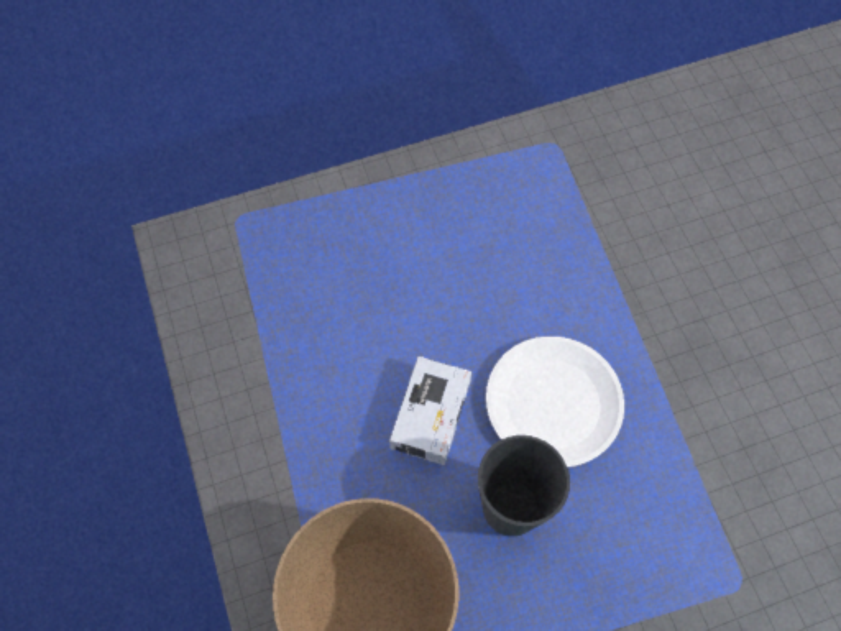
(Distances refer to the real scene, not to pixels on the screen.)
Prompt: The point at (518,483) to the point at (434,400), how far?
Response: ~110 mm

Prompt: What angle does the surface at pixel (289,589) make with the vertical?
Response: ~8 deg

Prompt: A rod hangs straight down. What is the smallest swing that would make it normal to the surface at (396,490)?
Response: ~0 deg

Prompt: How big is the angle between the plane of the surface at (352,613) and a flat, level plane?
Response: ~0 deg

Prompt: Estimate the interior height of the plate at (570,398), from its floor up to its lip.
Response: ~11 mm

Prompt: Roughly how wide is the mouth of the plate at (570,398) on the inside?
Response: ~123 mm

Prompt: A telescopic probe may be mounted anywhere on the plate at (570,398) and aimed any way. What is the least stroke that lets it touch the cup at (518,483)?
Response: ~16 mm

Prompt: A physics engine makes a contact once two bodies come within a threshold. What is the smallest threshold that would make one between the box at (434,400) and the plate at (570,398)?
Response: ~17 mm

